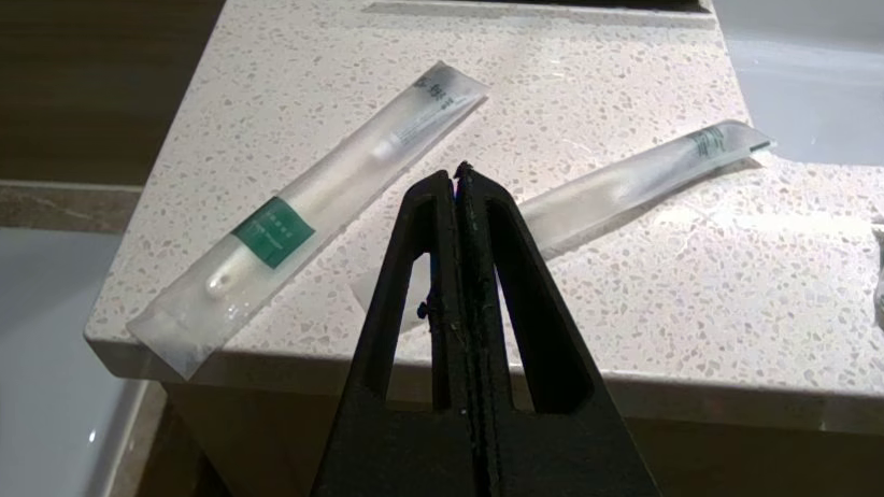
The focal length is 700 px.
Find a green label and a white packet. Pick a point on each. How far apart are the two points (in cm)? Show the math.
Green label: pixel (274, 230), depth ≈ 31.7 cm
White packet: pixel (194, 316), depth ≈ 30.2 cm
Offset across the image ≈ 4.9 cm
Depth offset = 31.7 - 30.2 = 1.5 cm
Straight-line distance = sqrt(offset across the image^2 + depth offset^2) = sqrt(4.9^2 + 1.5^2) = 5.1 cm
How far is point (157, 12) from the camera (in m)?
0.528
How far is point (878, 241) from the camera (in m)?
0.317
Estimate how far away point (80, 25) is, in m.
0.543
